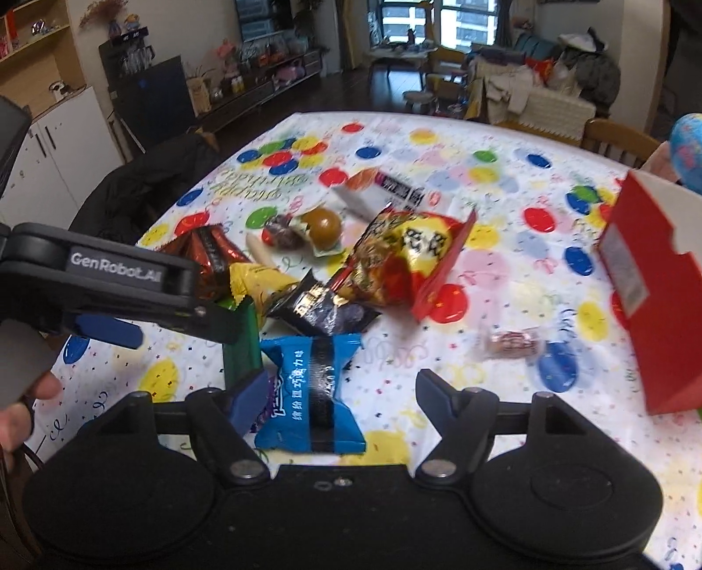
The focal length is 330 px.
depth order point (147, 122) vs point (183, 366) - farther = point (147, 122)
closest between point (538, 112) and point (131, 159) = point (538, 112)
point (413, 219) z-depth = 9.2 inches
